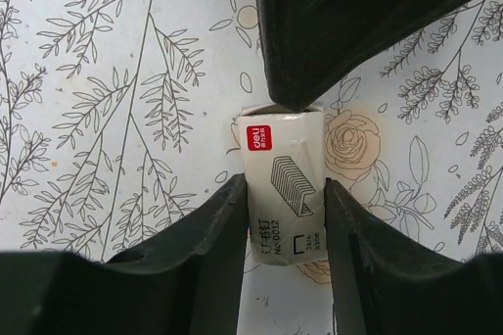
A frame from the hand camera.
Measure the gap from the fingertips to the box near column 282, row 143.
Roughly 2.6 centimetres.
